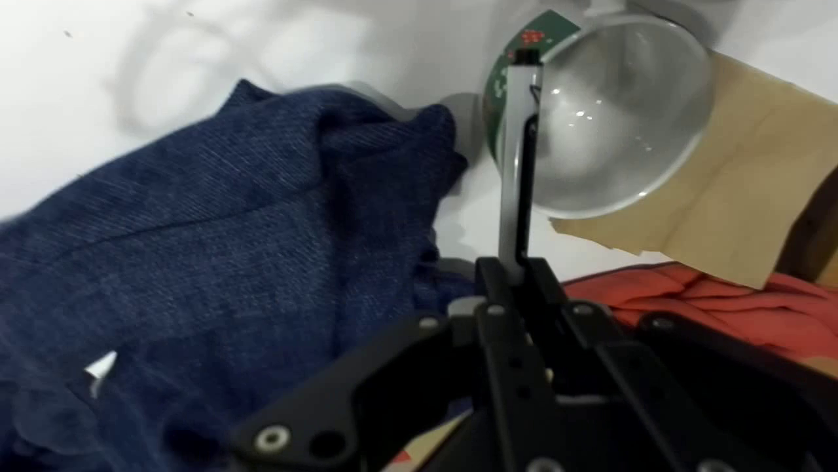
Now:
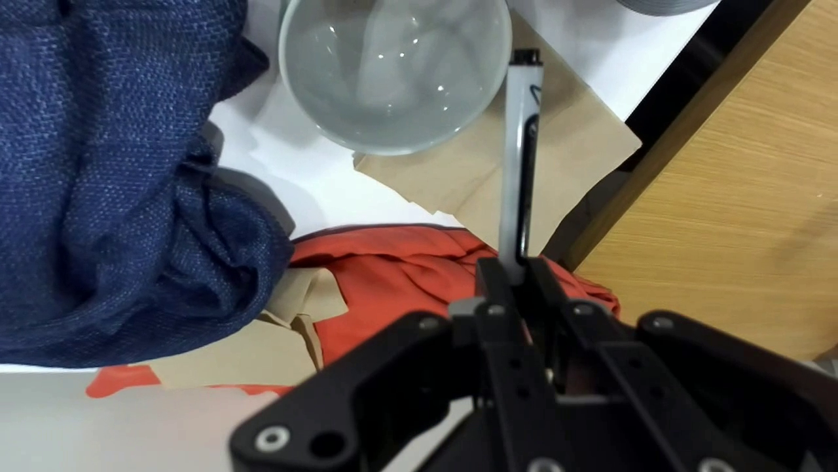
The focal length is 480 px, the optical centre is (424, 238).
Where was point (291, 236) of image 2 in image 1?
hidden
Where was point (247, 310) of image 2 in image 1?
hidden
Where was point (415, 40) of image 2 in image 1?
[600, 102]
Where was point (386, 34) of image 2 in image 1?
[570, 105]
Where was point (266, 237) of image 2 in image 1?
hidden
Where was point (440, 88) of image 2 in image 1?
[637, 138]
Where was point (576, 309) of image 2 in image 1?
on the gripper
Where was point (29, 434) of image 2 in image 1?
out of view
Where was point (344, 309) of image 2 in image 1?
hidden
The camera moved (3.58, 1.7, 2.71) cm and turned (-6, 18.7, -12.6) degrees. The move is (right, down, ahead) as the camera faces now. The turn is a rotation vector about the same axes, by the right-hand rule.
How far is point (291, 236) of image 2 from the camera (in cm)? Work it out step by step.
Same point in image 1: hidden, so can't triangulate
Depth ≈ 46.7 cm
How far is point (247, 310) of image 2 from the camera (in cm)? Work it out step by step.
Same point in image 1: hidden, so can't triangulate
Depth ≈ 39.1 cm
